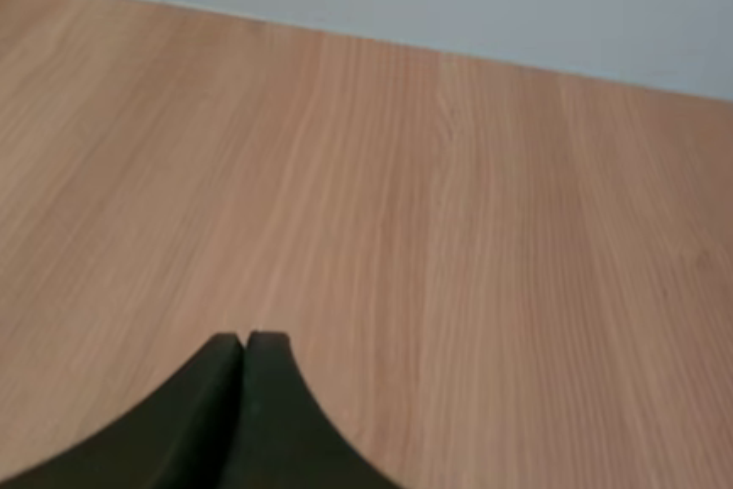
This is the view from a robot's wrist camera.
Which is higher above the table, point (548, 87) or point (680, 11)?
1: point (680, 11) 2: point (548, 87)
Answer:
1
